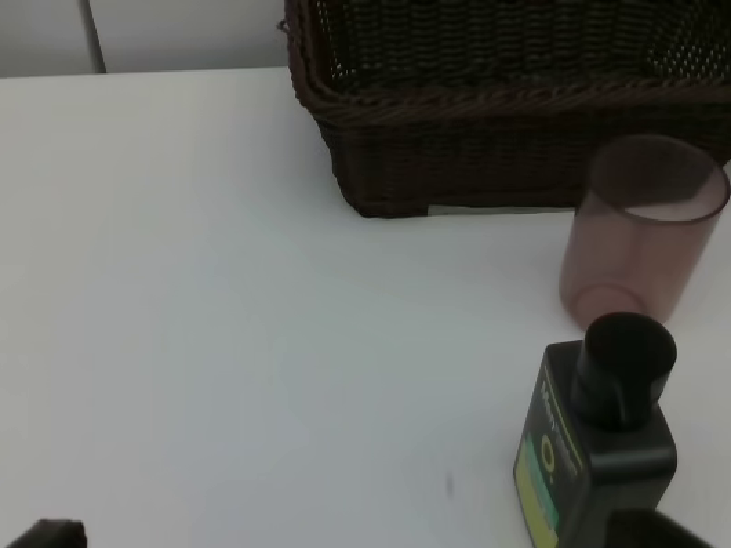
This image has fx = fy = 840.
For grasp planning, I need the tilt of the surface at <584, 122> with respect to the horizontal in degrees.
75 degrees
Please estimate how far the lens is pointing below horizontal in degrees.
46 degrees
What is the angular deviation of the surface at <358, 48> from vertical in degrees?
26 degrees
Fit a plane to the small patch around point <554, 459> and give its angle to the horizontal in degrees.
90 degrees
